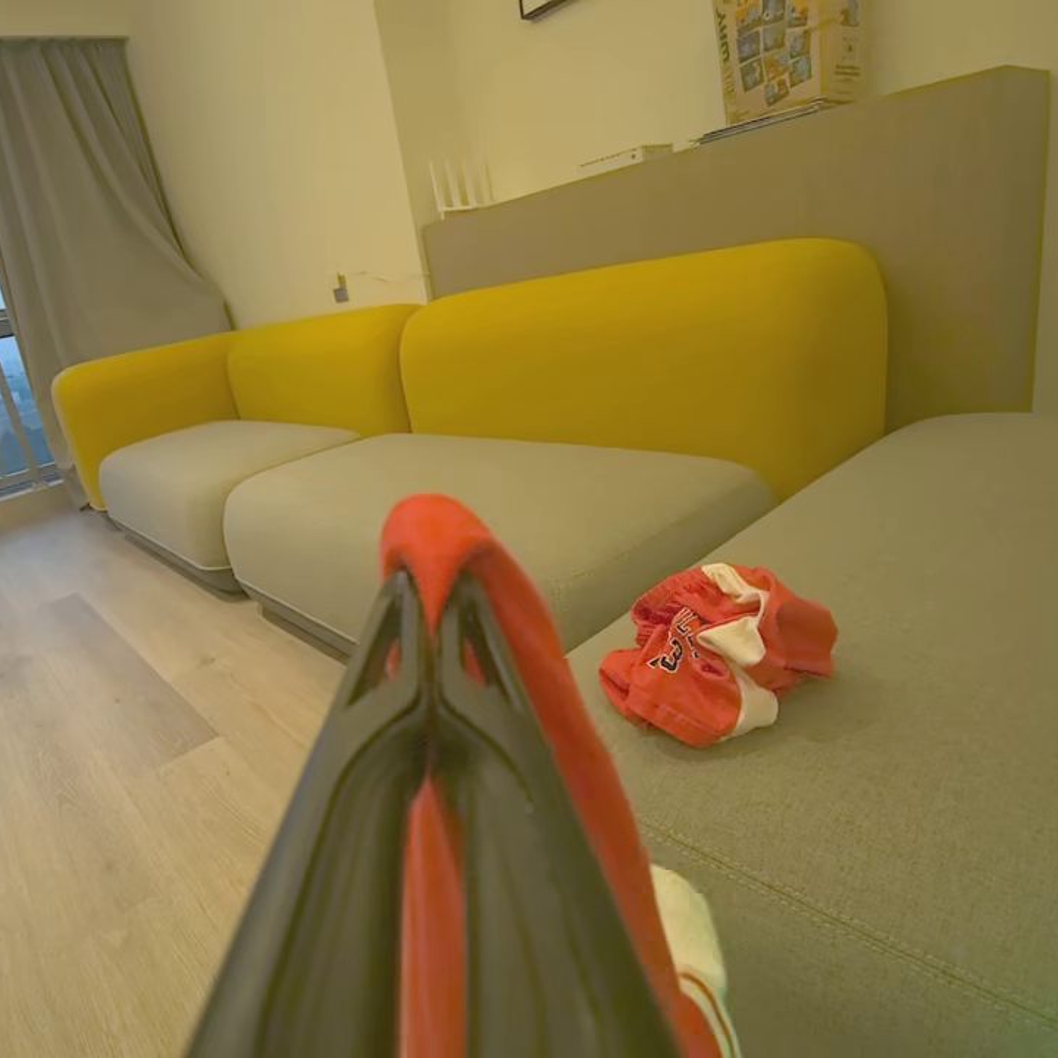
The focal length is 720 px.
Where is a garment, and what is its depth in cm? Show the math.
Pixel: (738, 637)
Opposite edges: (678, 738), (769, 573)
Size in the image = sqrt((769 - 678)**2 + (738 - 573)**2) = 188 px
Real size ~ 14.0 cm
Distance from the camera = focal length * real size / size in the image = 720 * 14.0 / 188 = 53.6 cm
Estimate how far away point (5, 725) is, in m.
1.541
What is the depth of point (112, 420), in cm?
277.1
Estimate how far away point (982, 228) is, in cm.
109.6
